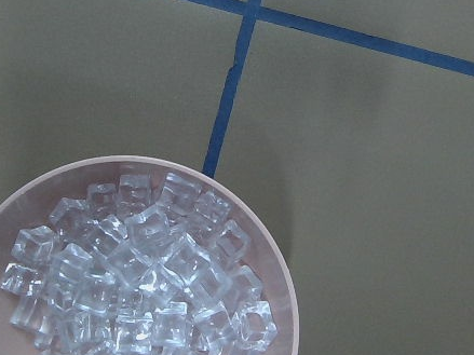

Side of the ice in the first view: left.
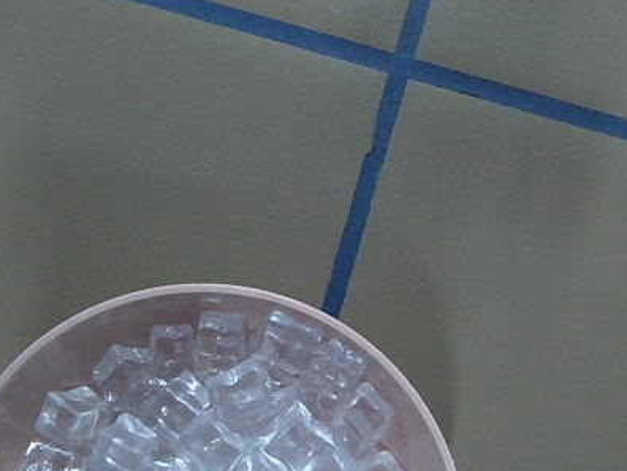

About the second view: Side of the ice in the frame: left.
